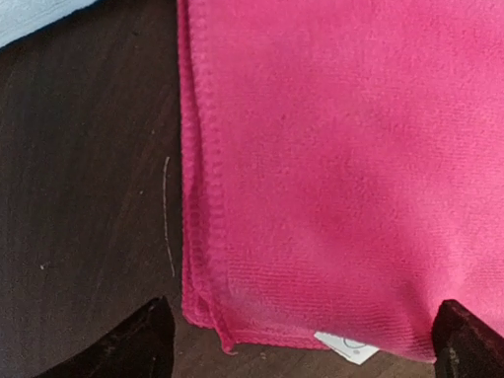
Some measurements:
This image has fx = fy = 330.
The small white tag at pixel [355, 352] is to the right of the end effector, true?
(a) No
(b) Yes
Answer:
(b)
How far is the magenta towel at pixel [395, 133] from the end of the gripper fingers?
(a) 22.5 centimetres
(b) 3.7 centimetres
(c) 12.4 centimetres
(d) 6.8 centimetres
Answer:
(d)
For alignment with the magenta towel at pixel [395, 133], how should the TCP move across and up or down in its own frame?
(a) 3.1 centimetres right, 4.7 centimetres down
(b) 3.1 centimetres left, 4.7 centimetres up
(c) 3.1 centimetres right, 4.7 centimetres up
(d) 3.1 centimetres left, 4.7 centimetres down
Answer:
(c)
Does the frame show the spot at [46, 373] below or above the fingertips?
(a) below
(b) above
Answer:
(a)
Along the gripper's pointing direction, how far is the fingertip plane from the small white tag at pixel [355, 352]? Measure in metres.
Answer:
0.014 metres.
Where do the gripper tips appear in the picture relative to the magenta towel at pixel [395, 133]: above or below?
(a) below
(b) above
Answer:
(a)
